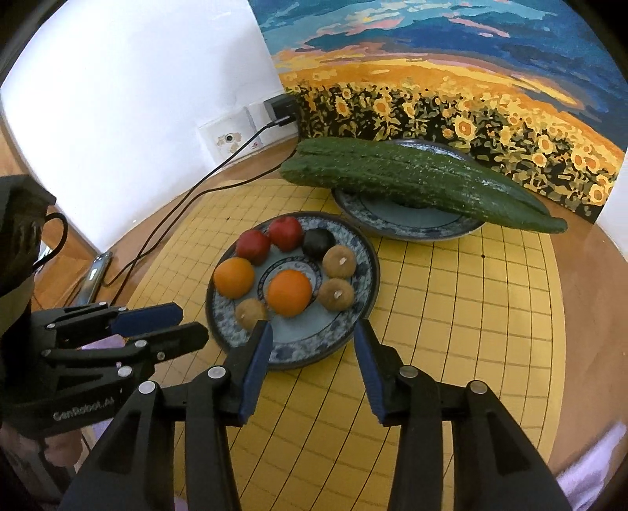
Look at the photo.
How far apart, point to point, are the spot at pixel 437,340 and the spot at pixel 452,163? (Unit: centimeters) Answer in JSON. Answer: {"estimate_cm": 14.8}
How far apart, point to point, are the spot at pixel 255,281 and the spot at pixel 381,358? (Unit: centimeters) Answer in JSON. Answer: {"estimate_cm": 14.8}
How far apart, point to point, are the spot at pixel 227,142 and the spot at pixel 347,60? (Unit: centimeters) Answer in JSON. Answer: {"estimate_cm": 24.0}
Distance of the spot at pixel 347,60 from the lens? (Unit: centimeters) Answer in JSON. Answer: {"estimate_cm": 22.1}
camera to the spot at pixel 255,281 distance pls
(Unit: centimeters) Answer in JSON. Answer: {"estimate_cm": 20.9}
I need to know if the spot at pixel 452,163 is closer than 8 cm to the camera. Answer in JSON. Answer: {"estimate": false}
